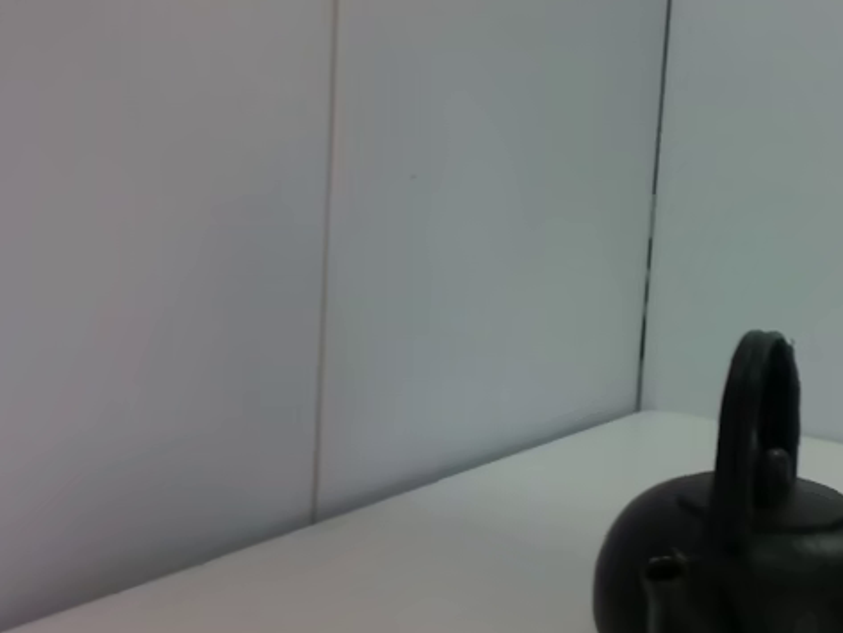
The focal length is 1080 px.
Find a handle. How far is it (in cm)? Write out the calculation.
Location: (740, 485)
Opposite edges: (744, 551), (771, 331)
Span in pixels = sqrt((771 - 744)^2 + (551 - 331)^2) = 222 px
Actual span ≈ 8.8 cm
Depth = focal length * actual span / span in pixels = 1080 * 8.8 / 222 = 42.8 cm
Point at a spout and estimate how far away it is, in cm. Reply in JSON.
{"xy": [685, 632], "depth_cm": 37.1}
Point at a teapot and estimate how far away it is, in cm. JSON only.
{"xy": [752, 587], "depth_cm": 39.7}
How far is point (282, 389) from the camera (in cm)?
63.6
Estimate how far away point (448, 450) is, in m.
0.777
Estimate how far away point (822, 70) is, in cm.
89.9
